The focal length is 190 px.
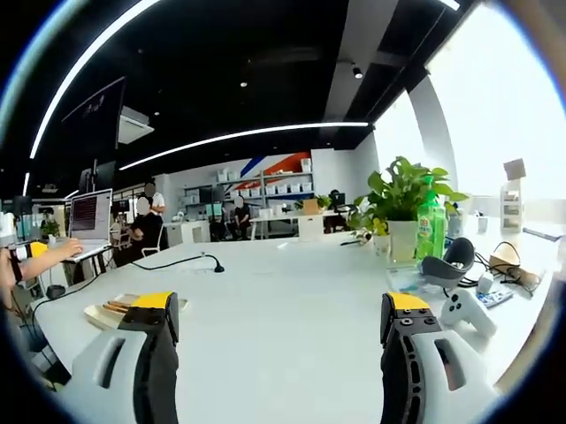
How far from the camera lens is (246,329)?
283mm

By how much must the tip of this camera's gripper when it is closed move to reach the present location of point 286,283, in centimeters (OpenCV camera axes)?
(0.7, 14.1, 35.1)

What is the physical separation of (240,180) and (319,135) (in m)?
2.550

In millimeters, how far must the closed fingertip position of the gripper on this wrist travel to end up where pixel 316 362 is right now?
165

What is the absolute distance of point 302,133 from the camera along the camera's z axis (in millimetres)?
4586

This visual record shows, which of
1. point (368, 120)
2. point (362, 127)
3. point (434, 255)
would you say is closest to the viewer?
point (434, 255)

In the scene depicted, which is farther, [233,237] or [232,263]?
[233,237]

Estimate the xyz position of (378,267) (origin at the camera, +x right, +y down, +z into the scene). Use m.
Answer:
(0.298, 0.170, 0.495)

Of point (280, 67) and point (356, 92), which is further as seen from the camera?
point (356, 92)

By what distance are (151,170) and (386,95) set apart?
6.450 metres

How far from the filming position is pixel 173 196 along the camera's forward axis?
511.3cm

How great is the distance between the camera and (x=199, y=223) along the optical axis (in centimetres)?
378.6

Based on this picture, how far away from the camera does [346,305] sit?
329 millimetres

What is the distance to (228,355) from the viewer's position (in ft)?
0.686

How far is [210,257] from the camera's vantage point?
80.6cm

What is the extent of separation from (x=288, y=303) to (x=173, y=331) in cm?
32.9

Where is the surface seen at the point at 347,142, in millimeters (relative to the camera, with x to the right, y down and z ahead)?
(1935, -2003, 4904)

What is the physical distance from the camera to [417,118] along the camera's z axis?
6.321ft

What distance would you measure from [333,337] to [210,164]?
5767mm

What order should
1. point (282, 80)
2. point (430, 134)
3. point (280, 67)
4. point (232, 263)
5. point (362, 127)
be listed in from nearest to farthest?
1. point (232, 263)
2. point (430, 134)
3. point (280, 67)
4. point (282, 80)
5. point (362, 127)

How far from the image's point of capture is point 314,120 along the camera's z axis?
386.9cm

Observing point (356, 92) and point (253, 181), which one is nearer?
point (356, 92)

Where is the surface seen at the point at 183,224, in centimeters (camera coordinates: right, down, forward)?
(-185.2, 25.4, 322.0)

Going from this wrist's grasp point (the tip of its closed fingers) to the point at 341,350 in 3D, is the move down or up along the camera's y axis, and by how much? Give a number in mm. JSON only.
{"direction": "down", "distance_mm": 145}

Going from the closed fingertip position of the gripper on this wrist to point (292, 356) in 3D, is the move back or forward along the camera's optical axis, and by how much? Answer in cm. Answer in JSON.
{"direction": "forward", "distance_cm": 7.9}

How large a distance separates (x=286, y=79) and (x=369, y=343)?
3.139m

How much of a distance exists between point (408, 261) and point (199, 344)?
1.942 feet
